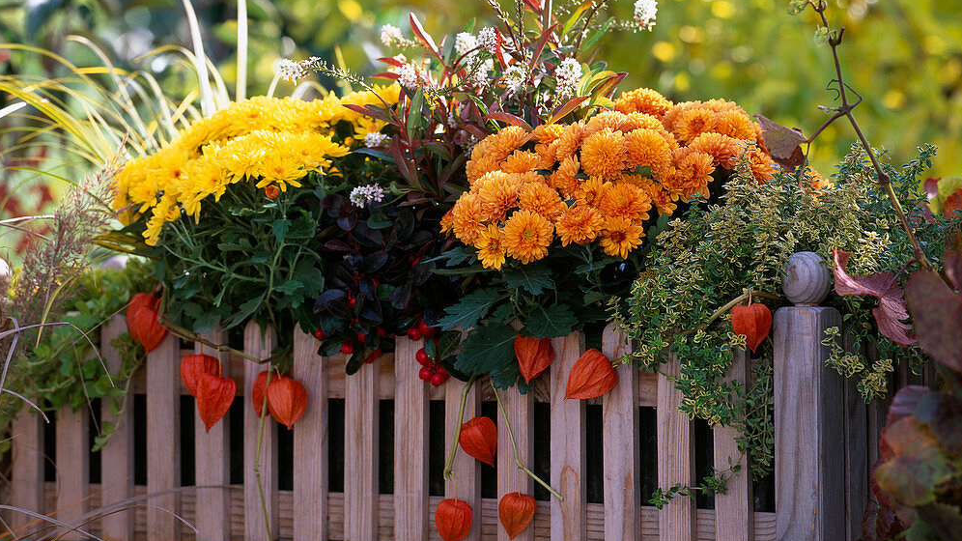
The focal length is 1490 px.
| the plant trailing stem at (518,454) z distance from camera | 4.6 feet |
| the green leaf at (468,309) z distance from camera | 4.5 feet |
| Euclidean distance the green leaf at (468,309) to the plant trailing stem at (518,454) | 0.5 feet |
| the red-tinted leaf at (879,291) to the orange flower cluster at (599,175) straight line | 0.9 feet |
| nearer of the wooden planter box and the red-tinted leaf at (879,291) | The red-tinted leaf |
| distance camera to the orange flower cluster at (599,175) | 4.5 feet |
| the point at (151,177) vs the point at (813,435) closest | The point at (813,435) |
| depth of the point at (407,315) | 4.8 feet |
